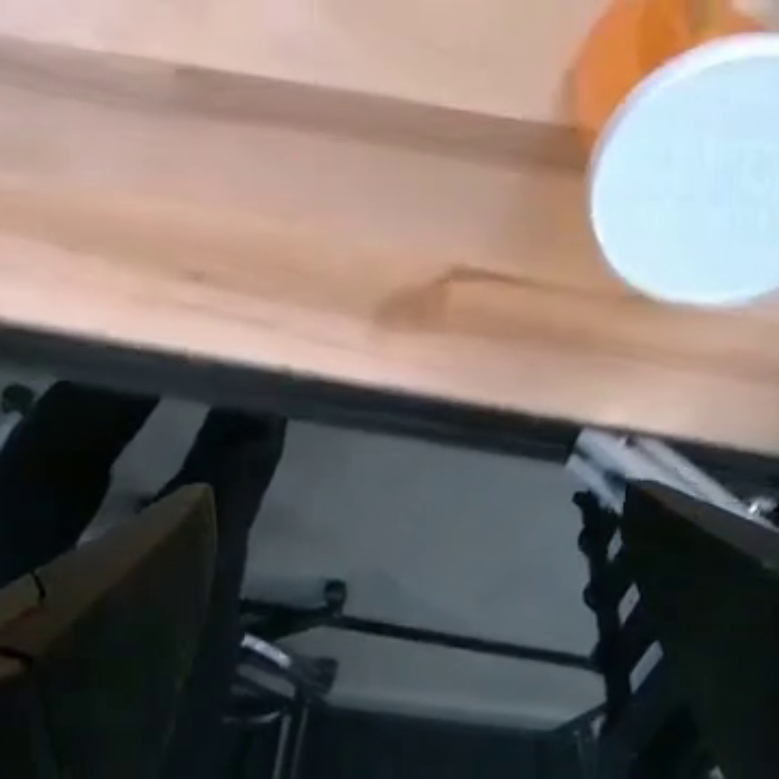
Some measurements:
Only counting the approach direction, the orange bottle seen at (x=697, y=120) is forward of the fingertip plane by 21 millimetres.
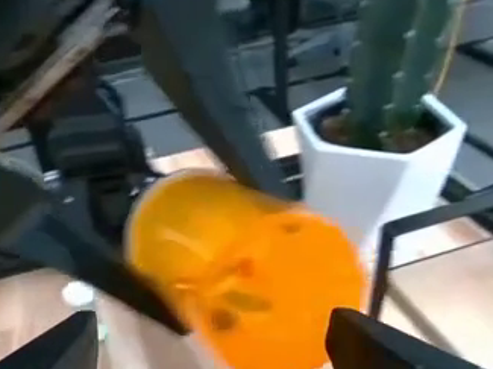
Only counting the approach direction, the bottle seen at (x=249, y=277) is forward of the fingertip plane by 19 millimetres.
